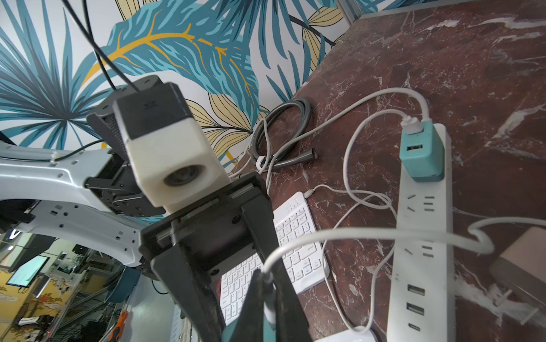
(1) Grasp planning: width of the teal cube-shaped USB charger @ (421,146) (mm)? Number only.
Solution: 43
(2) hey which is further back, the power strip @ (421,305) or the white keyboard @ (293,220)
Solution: white keyboard
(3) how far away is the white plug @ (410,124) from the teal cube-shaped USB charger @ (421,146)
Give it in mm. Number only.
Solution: 22
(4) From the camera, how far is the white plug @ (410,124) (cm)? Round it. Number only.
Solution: 18
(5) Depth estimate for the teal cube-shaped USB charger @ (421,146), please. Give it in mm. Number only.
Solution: 180
